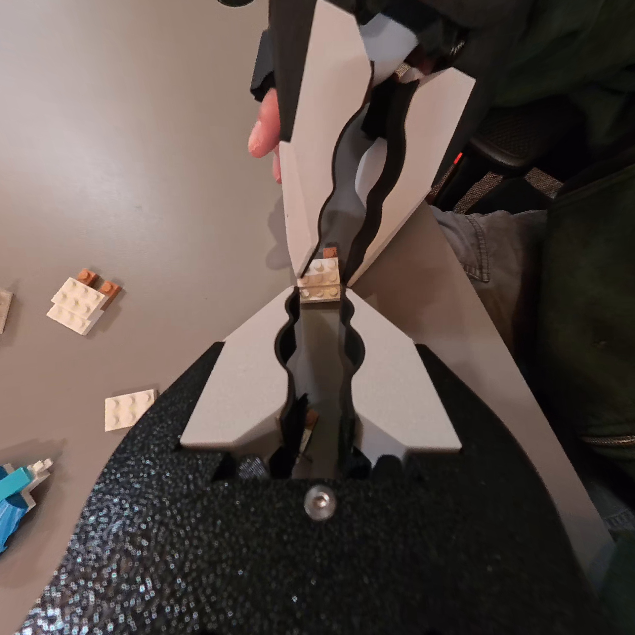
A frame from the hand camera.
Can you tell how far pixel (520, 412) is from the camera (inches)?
5.7 in
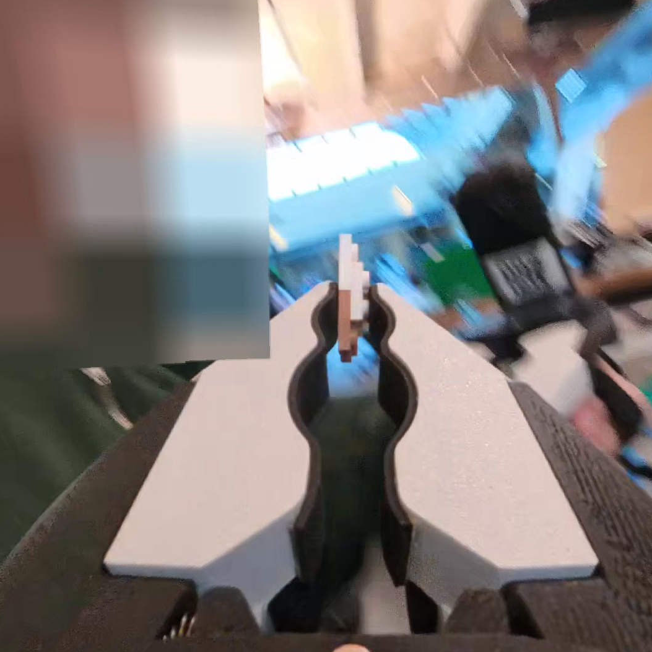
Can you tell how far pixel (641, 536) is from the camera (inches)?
2.5 in
